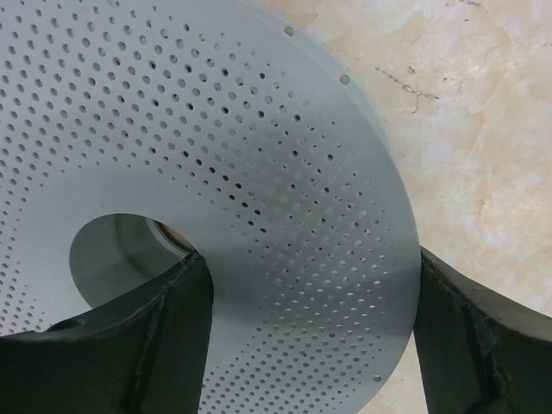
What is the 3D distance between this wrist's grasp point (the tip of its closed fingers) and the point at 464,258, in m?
0.099

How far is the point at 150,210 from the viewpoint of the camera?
123 millimetres

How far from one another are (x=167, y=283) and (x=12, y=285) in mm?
76

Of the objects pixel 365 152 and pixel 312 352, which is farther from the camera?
pixel 312 352

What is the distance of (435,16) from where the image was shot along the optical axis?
15.1cm

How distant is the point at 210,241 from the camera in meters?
0.123

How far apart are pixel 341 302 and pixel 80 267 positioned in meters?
0.094

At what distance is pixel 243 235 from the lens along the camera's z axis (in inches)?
4.73

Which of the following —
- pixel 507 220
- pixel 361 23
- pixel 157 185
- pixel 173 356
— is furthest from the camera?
pixel 507 220

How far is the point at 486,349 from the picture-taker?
0.073m

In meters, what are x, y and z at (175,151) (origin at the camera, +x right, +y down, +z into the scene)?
(-0.029, -0.016, 0.114)

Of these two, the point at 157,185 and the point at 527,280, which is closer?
the point at 157,185

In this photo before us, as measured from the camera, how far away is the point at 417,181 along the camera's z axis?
181mm

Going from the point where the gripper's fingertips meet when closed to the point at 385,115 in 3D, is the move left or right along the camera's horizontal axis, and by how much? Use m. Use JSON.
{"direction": "right", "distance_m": 0.036}

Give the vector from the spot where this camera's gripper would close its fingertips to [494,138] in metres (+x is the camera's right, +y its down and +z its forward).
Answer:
(0.088, -0.052, 0.019)

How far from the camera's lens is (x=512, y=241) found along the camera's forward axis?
0.186 metres

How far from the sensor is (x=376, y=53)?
161 mm

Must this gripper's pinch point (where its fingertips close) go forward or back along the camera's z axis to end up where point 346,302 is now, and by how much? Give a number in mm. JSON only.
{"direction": "back", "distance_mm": 27}

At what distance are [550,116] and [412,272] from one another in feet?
0.376

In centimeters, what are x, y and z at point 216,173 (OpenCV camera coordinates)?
(-1.7, -1.0, 11.4)

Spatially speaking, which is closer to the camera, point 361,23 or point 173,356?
point 173,356

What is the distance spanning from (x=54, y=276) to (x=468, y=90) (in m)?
0.184

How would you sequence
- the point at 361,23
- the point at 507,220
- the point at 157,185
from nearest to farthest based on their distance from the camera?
1. the point at 157,185
2. the point at 361,23
3. the point at 507,220

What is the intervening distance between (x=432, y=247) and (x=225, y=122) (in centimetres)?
13.9

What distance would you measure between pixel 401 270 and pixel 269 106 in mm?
64

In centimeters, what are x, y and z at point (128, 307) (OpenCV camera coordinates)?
(-3.4, 2.3, 8.9)
